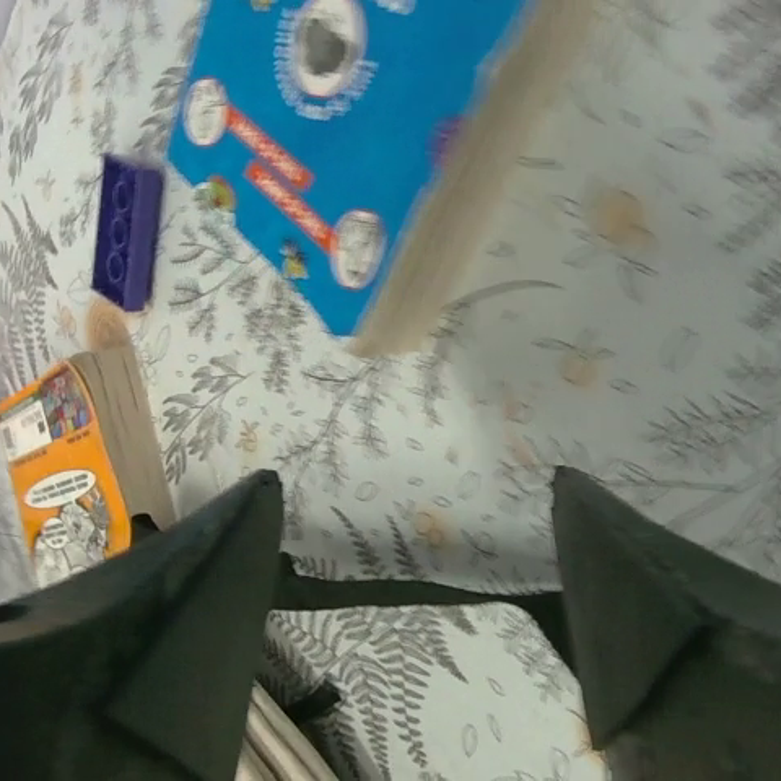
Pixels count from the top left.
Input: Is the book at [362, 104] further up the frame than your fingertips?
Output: yes
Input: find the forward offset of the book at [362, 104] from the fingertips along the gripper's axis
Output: about 11.2 cm
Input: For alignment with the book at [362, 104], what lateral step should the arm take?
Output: 1.6 cm left
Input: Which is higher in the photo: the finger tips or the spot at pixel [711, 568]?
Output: the finger tips
